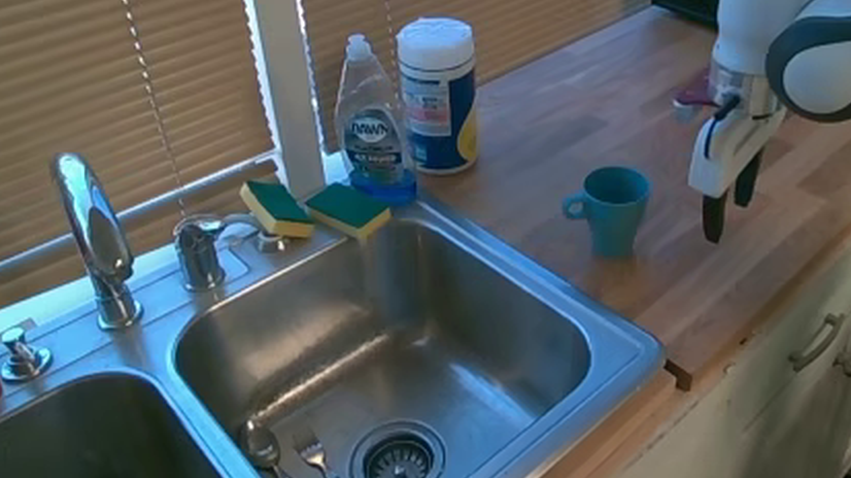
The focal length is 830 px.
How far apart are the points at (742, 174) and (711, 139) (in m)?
0.183
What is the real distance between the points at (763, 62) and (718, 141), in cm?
9.2
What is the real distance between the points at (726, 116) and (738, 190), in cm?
19.1
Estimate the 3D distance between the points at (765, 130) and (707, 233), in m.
0.136
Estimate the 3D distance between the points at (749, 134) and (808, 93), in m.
0.178
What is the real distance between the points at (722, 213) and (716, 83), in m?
0.154
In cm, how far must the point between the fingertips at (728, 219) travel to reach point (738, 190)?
4.3
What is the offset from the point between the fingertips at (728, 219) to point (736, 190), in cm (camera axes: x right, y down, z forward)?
1.6, -3.3, 2.3
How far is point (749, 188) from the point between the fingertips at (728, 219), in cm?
4.7
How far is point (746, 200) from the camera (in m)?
1.022
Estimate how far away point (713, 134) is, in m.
0.850
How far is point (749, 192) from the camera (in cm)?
101.5
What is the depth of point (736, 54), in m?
0.853
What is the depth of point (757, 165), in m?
0.994
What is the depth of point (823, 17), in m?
0.739
